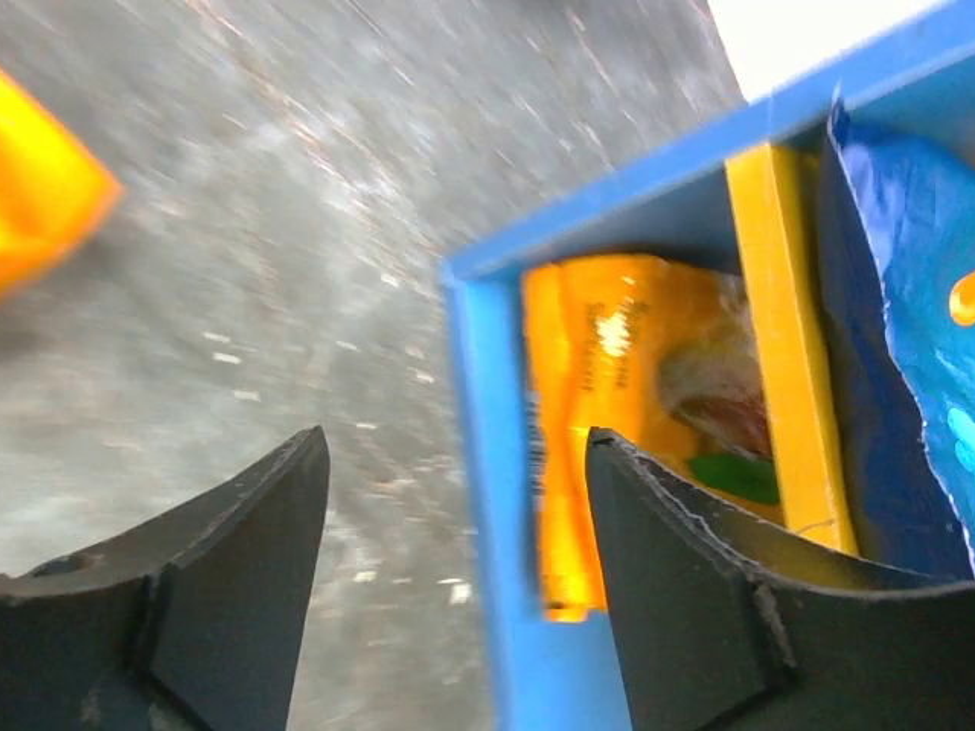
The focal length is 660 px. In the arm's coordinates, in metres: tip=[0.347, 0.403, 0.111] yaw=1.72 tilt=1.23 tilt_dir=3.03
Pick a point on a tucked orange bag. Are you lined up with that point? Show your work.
Tucked orange bag: at (613, 396)
Spot straight below the gripper: (291, 473)
Gap right in the picture: about 0.089 m
Gap up in the picture: about 0.027 m
Picture right, in the arm's axes = (cos(yaw), sin(yaw)) = (cos(1.72), sin(1.72)) = (-0.149, 0.989)
Picture up, in the arm's axes = (-sin(yaw), cos(yaw)) = (-0.989, -0.149)
Move = gap right * picture right + gap up * picture up = 0.089 * (-0.149, 0.989) + 0.027 * (-0.989, -0.149) = (-0.040, 0.084) m
Target = tip + move = (0.347, 0.403) + (-0.040, 0.084) = (0.307, 0.487) m
Distance to move = sqrt((-0.040)^2 + 0.084^2) = 0.093 m
Lined up (within 0.02 m)? 0.093 >= 0.02, so no
